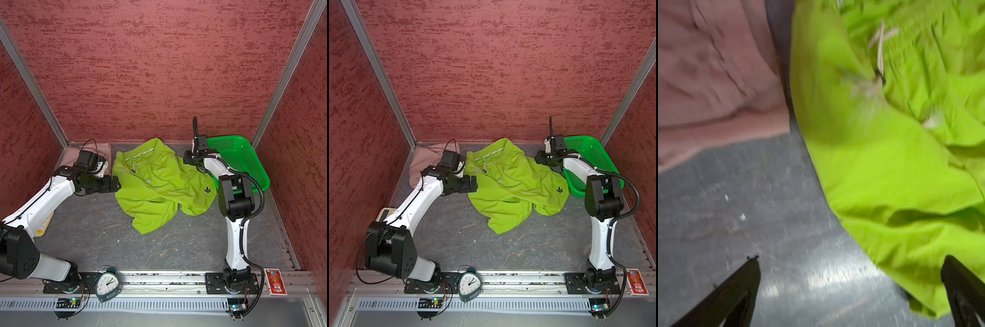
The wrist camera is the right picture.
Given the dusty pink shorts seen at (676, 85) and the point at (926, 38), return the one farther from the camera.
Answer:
the point at (926, 38)
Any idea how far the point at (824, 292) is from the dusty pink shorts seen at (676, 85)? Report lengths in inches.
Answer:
10.8 inches
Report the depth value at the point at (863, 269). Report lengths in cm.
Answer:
25.5 centimeters
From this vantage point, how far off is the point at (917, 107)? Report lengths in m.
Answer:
0.263 meters
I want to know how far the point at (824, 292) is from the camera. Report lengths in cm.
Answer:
25.1 centimeters
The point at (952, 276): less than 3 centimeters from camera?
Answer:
no
